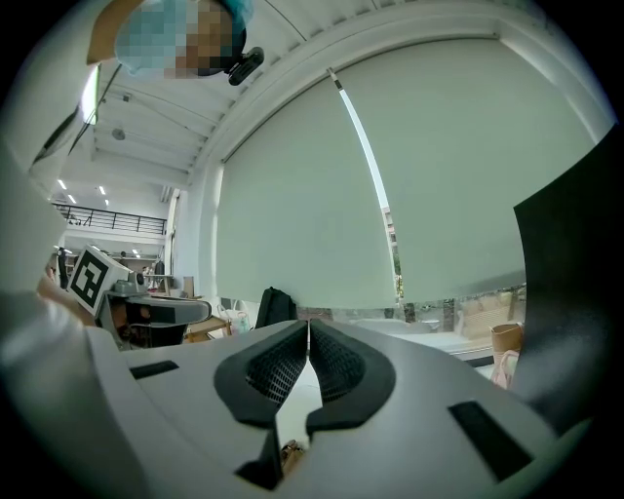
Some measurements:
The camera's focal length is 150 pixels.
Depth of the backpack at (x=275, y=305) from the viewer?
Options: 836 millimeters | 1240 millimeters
836 millimeters
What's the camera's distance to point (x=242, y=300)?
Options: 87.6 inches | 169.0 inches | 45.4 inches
45.4 inches
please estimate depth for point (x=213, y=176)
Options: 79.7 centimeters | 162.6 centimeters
162.6 centimeters
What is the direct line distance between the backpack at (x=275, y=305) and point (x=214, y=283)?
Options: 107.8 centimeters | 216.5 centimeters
107.8 centimeters
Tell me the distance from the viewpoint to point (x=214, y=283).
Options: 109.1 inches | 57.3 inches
57.3 inches
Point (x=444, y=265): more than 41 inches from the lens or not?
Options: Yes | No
No
